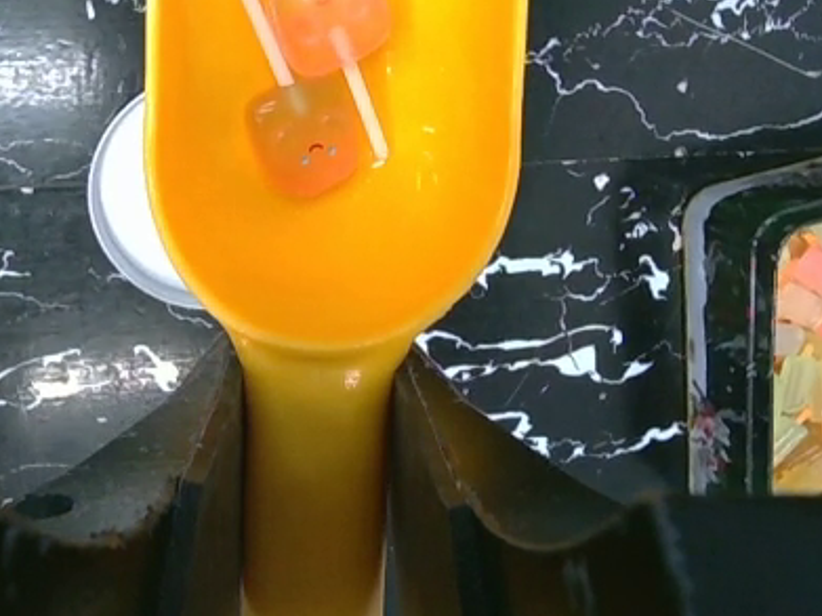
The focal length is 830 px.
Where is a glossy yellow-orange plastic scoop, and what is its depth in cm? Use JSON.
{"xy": [322, 286], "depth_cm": 11.9}
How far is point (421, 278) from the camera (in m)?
0.12
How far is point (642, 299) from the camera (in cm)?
35.4
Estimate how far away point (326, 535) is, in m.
0.12
